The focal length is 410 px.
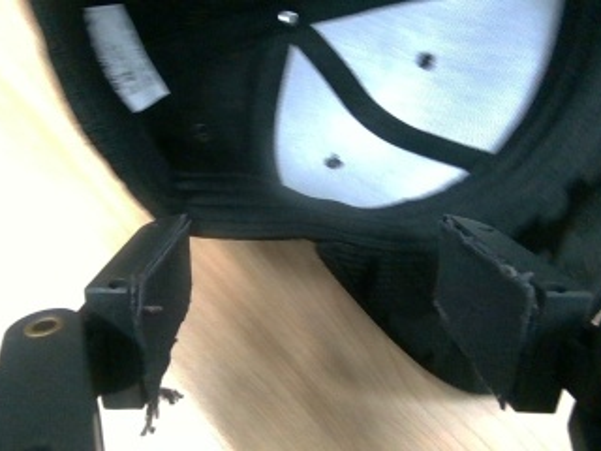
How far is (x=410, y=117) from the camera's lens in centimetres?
21.7

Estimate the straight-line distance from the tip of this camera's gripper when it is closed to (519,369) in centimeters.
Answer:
5.7

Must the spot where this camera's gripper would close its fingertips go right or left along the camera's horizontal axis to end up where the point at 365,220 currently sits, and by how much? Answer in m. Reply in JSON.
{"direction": "right", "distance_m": 0.029}

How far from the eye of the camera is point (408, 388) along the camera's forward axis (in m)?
0.173

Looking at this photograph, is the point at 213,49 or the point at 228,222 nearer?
the point at 228,222

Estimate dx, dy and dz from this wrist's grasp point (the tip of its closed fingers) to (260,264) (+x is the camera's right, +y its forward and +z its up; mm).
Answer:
(-20, 77, -11)

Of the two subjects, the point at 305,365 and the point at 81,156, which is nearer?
the point at 305,365

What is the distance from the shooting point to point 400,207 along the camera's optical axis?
20.1 cm

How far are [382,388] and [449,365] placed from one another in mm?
30

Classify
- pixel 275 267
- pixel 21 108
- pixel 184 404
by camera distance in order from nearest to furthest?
1. pixel 184 404
2. pixel 275 267
3. pixel 21 108

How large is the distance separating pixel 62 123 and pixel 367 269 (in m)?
0.178

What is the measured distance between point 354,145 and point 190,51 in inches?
3.98

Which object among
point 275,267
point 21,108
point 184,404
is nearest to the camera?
point 184,404

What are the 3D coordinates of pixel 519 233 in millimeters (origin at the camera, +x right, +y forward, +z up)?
(99, 192, -4)

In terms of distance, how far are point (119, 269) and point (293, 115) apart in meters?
0.160

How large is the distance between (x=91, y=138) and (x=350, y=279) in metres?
0.145

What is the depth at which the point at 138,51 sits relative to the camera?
0.210 metres

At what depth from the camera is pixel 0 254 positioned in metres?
0.178

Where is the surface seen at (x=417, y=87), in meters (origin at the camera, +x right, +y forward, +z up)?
(0.062, 0.220, 0.073)

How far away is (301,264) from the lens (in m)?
0.191

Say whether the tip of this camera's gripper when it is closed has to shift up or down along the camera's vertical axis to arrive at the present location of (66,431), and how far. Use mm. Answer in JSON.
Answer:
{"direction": "down", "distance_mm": 18}

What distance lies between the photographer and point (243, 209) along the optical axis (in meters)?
0.193

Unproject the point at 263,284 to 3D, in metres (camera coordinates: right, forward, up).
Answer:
(-0.017, 0.185, -0.027)

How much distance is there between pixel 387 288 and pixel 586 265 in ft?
0.289

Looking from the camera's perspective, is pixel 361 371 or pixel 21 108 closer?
pixel 361 371

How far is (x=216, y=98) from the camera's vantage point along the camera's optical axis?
8.38 inches

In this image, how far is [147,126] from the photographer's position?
20.5cm
